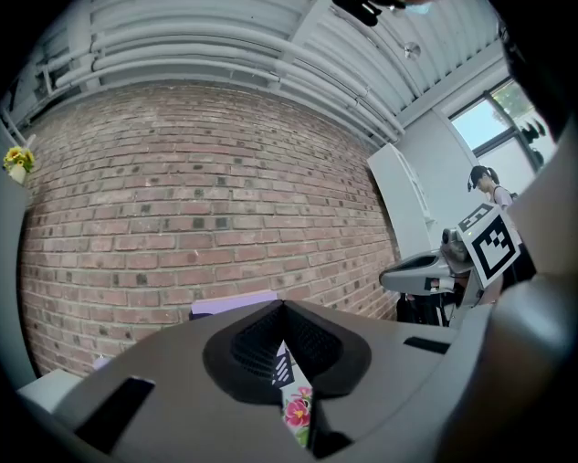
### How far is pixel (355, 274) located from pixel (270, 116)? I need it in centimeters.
approx. 112.6 cm

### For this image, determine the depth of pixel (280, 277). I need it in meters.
approx. 0.500 m

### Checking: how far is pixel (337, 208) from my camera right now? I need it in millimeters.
approx. 765 mm

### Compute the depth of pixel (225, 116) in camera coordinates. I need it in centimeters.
approx. 60.0 cm

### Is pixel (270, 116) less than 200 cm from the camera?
yep

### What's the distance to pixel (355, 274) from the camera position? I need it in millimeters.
approx. 689 mm

